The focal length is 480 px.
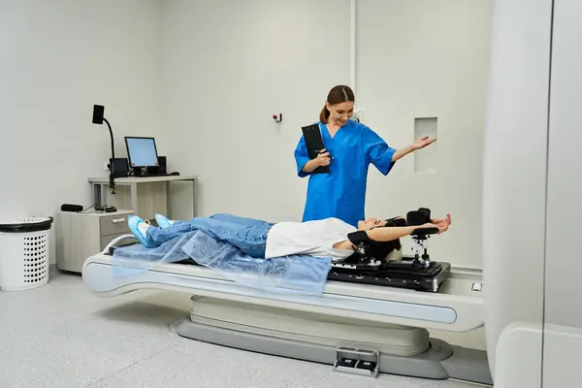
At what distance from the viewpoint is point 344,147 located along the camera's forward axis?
115 inches

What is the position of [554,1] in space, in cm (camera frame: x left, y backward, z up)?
(-66, -120, 48)

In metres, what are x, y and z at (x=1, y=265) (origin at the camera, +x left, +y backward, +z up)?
(2.10, -3.48, -0.52)

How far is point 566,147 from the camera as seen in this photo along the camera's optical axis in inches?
45.5

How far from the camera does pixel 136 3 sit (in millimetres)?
4816

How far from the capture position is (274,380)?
6.68ft

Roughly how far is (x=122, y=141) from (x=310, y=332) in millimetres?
3192

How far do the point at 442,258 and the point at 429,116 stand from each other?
1157 millimetres

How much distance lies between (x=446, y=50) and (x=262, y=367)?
2.84m

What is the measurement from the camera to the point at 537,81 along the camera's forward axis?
1.20 m

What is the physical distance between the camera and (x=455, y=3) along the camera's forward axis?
372 centimetres

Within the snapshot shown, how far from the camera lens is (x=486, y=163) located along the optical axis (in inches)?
55.0

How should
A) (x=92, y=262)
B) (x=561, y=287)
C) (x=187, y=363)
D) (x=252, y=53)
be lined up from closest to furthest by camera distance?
1. (x=561, y=287)
2. (x=187, y=363)
3. (x=92, y=262)
4. (x=252, y=53)

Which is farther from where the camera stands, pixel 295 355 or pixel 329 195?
pixel 329 195

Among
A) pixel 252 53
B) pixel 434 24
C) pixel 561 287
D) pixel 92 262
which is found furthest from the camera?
pixel 252 53

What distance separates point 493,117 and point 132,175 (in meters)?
3.78

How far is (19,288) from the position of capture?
11.5ft

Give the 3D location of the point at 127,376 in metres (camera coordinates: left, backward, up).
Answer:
(0.71, -2.07, -0.79)

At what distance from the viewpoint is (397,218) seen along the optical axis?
238 cm

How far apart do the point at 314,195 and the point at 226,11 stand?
260cm

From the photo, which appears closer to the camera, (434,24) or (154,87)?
(434,24)

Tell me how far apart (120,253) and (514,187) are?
214 cm

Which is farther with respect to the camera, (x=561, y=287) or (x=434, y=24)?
(x=434, y=24)
